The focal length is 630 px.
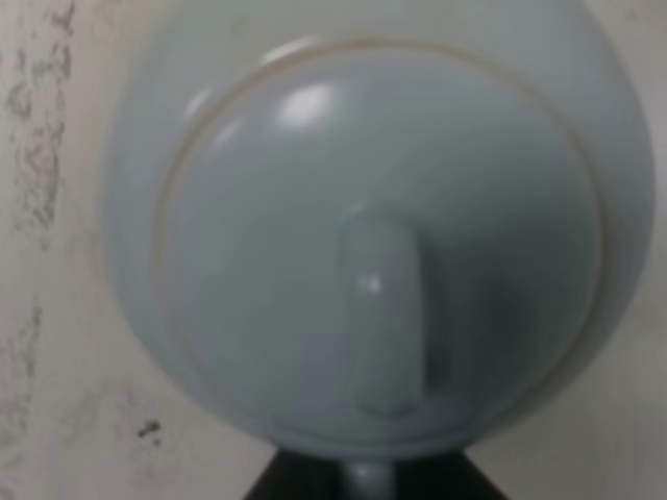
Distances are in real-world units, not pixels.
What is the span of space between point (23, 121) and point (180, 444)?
134 millimetres

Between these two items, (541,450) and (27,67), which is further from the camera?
(541,450)

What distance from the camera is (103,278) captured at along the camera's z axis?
23.4 centimetres

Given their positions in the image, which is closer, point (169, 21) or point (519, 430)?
point (169, 21)

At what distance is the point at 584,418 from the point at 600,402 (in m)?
0.010

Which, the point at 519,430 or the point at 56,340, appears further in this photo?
the point at 519,430

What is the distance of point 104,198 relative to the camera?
0.220m

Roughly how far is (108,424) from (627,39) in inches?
10.00

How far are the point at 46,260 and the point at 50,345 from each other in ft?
0.104

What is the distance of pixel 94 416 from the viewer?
24.2cm

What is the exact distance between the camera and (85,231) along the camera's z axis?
0.230 m

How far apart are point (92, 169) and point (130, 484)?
0.124 meters

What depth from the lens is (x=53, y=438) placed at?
0.789ft

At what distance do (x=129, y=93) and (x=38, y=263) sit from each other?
7.0cm

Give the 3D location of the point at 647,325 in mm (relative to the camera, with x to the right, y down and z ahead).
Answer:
(139, 31, 280)

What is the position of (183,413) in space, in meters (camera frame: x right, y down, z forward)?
(-0.059, 0.062, 0.249)

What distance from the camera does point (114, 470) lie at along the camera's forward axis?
0.247 meters

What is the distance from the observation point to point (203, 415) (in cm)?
25.0

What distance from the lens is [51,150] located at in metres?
0.224

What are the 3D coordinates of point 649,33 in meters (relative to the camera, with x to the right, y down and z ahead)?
(0.128, -0.089, 0.256)

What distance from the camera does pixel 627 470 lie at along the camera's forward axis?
11.54 inches
